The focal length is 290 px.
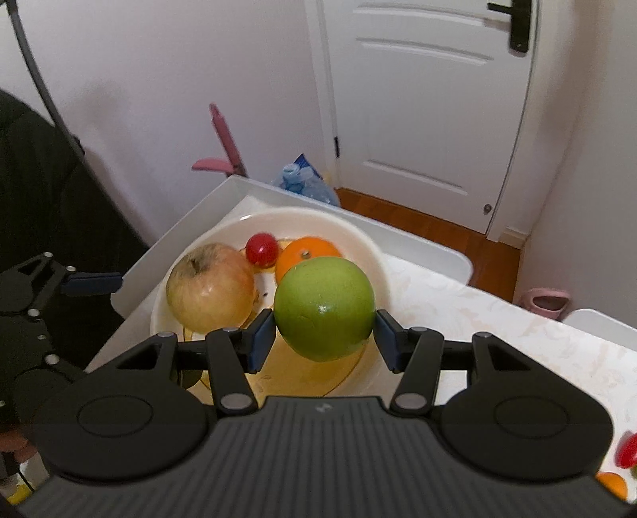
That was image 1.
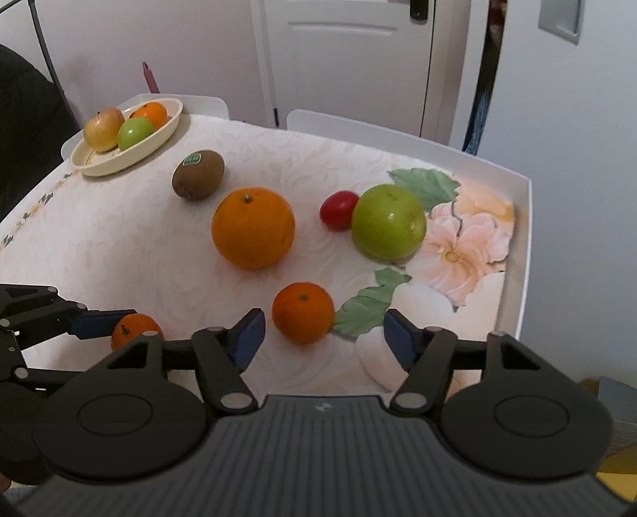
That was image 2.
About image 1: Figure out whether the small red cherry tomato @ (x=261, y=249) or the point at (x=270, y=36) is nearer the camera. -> the small red cherry tomato @ (x=261, y=249)
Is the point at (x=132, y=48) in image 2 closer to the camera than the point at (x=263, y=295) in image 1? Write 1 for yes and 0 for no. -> 0
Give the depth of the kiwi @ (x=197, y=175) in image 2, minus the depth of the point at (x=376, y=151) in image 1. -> -99.3cm
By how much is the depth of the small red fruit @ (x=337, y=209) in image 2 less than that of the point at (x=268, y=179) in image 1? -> 88.5cm
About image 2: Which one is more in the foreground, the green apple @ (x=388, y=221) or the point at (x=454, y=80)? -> the green apple @ (x=388, y=221)
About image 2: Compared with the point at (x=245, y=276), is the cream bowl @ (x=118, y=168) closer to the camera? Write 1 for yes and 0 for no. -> 0
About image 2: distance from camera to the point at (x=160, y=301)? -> 19.8cm
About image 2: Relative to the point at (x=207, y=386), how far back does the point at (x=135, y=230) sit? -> 18.7cm
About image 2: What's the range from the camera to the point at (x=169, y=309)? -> 19.4cm
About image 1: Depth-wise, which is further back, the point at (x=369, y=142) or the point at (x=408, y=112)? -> the point at (x=369, y=142)
